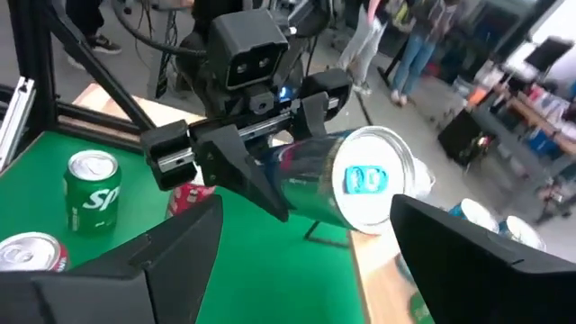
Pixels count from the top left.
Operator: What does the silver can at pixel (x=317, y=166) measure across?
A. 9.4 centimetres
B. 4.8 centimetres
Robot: B. 4.8 centimetres
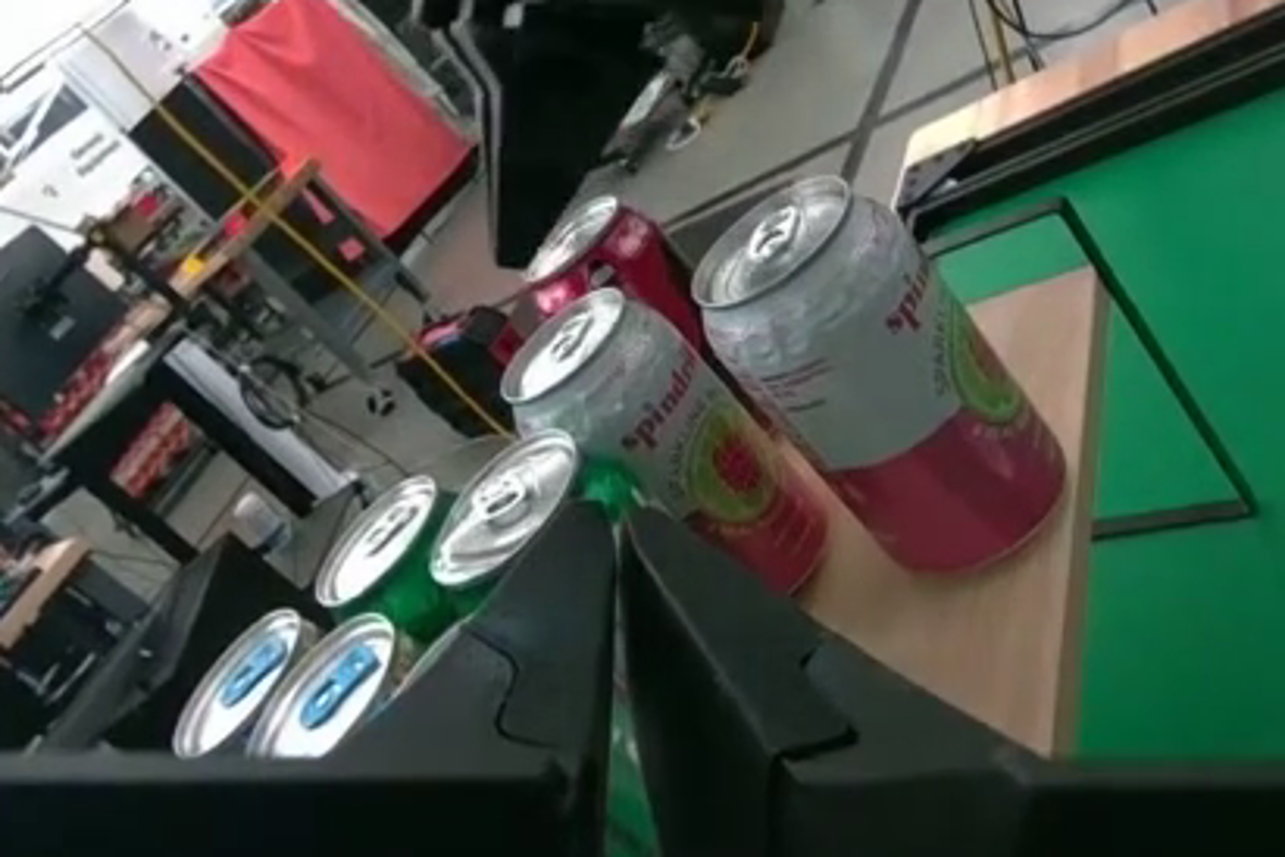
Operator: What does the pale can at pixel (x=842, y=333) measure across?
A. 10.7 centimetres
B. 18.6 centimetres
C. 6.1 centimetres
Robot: C. 6.1 centimetres
